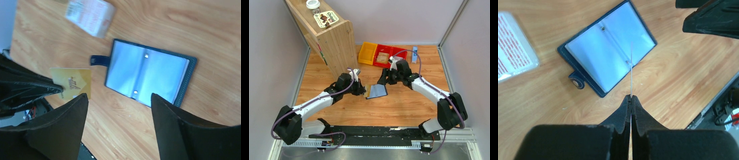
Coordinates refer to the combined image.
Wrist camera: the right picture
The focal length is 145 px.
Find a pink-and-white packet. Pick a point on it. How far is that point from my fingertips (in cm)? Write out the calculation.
Where the fingertips would meet: pixel (631, 98), depth ~ 14.9 cm
Pink-and-white packet: pixel (508, 46), depth ~ 15.9 cm
Forward = object depth - fingertip depth = 15.9 - 14.9 = 1.0 cm
Right of the fingertips ~ -13.7 cm
Down from the fingertips ~ -5.6 cm
Distance = sqrt(forward**2 + right**2 + down**2) = sqrt(1.0**2 + (-13.7)**2 + (-5.6)**2) = 14.8 cm
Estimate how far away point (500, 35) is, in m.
0.16
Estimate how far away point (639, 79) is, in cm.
28.4
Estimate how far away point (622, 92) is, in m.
0.27
